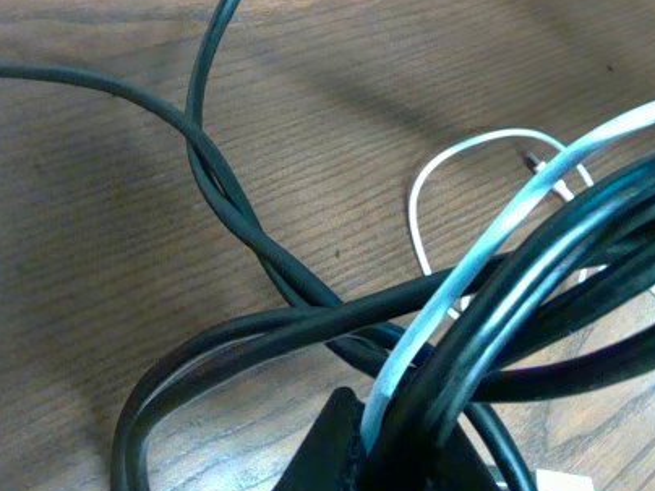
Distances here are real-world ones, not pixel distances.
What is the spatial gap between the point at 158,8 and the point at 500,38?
6.86 inches

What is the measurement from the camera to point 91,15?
0.22 metres

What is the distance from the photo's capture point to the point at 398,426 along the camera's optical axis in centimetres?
7.8

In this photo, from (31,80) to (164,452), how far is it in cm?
14.2

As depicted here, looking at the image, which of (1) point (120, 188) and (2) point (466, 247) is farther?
(2) point (466, 247)

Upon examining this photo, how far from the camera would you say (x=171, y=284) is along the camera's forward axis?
199 millimetres

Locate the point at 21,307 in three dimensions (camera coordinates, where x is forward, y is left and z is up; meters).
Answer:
(0.185, 0.099, -0.020)

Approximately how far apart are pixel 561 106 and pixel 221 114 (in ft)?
0.61

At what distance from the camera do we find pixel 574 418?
23.4 cm

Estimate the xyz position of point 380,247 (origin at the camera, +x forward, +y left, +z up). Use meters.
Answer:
(0.227, -0.023, -0.001)

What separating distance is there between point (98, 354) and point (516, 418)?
0.17m

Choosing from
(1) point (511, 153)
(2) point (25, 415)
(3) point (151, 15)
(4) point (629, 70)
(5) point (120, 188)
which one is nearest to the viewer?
(2) point (25, 415)

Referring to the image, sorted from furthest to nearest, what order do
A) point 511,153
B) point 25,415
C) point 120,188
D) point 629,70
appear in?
1. point 629,70
2. point 511,153
3. point 120,188
4. point 25,415

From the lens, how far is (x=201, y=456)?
0.616 feet

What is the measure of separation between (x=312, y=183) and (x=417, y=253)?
0.181ft

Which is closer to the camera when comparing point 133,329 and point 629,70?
point 133,329

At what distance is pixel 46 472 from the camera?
0.17 m

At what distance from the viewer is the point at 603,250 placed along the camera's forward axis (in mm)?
74

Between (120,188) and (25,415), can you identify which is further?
(120,188)

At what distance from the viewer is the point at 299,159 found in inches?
8.90

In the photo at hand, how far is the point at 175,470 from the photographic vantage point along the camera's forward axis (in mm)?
184

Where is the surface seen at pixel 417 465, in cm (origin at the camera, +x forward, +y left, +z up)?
(7.6, -1.3, -3.2)
